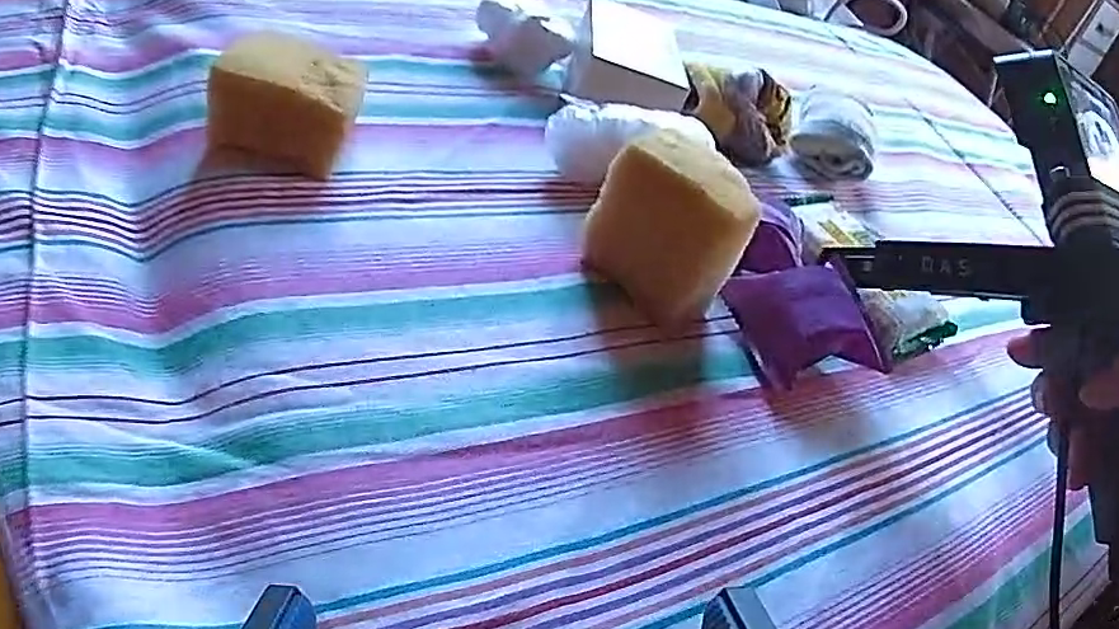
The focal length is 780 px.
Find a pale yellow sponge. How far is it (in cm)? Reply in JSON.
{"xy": [668, 229], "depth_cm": 27.4}
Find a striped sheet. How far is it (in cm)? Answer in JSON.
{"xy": [366, 389], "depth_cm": 24.0}
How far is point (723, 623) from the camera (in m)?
0.108
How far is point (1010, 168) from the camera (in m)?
0.637
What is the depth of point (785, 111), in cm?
41.4
